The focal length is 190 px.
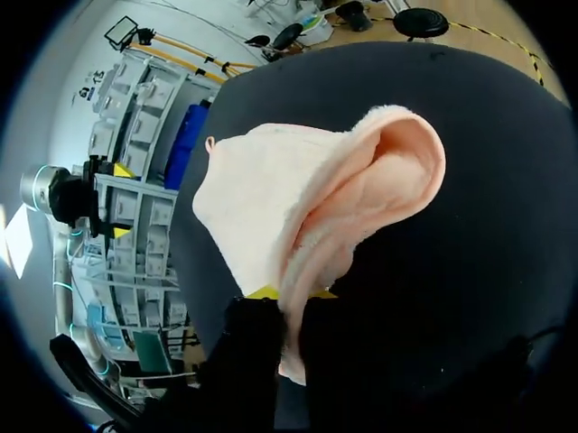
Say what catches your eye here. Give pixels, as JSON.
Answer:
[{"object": "towel", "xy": [298, 207]}]

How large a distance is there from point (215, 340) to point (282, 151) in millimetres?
382

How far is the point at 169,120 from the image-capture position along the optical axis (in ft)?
5.041

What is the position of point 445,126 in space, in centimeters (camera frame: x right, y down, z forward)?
(12.2, -7.0, 10.4)

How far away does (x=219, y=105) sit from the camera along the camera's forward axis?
1.664 feet

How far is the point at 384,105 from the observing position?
5.69 inches

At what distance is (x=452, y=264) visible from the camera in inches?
3.68

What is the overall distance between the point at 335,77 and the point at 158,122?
5.790 feet

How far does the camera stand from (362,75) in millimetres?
163

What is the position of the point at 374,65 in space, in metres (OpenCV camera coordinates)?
(0.092, -0.169, 0.153)

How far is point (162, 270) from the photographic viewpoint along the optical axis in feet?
6.618

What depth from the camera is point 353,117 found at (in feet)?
0.551

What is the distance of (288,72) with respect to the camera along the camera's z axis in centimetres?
26.6

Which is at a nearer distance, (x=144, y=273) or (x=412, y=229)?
(x=412, y=229)

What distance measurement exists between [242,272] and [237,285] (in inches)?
2.56

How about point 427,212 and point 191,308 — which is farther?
point 191,308

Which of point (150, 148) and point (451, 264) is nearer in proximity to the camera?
point (451, 264)

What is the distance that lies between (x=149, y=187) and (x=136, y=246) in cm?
80.4
